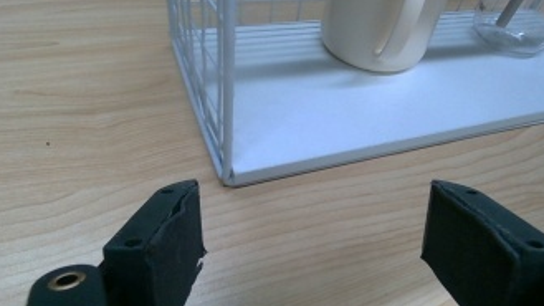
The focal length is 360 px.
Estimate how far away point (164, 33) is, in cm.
29.9
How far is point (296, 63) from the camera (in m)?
0.265
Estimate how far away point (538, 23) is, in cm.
29.3
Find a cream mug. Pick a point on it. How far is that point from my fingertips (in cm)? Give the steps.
Where the fingertips would meet: at (308, 207), depth ≈ 11.4 cm
Cream mug: at (377, 25), depth ≈ 23.6 cm
Ahead = object depth - fingertip depth = 23.6 - 11.4 = 12.2 cm
Right of the fingertips ≈ 5.6 cm
Down from the fingertips ≈ -11.2 cm
Distance = √(ahead² + right² + down²) = √(12.2² + 5.6² + (-11.2)²) = 17.5 cm
